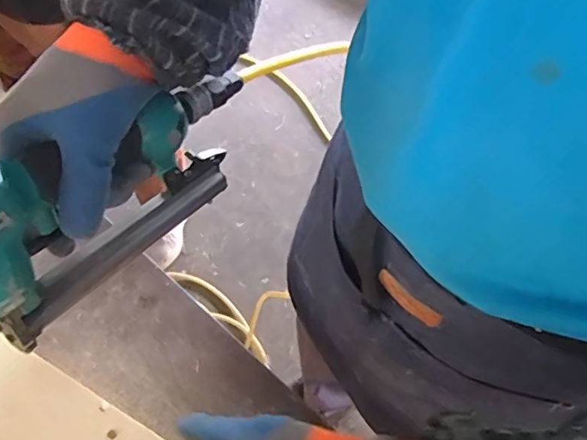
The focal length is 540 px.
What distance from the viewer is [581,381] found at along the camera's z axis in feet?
1.267

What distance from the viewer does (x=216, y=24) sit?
0.380 meters

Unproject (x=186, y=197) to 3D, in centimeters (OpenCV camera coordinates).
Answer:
(-8.9, -1.8, 45.8)

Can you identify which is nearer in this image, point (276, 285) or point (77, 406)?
point (77, 406)

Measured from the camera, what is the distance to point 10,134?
33.1 centimetres

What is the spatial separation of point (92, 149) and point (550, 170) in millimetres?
255

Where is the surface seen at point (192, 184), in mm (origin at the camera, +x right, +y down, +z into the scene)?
(-85, -29, 461)

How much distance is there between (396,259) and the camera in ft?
1.293

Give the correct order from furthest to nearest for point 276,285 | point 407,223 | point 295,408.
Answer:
point 276,285, point 295,408, point 407,223

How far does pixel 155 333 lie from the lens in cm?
55.9

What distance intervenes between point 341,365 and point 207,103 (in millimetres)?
345

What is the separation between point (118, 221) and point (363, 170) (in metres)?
0.191

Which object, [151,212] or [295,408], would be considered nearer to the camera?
[151,212]

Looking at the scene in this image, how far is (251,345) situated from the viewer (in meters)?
1.319

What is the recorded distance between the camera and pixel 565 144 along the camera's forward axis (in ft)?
0.783

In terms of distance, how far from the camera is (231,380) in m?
0.538

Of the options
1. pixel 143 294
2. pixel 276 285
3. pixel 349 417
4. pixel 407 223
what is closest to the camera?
pixel 407 223

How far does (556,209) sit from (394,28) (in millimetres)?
135

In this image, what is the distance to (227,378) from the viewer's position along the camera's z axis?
538 millimetres

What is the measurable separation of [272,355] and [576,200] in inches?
45.15

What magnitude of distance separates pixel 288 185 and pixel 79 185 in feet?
4.422

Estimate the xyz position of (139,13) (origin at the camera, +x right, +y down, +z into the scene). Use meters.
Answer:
(-0.090, -0.120, 0.330)

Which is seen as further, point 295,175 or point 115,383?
point 295,175
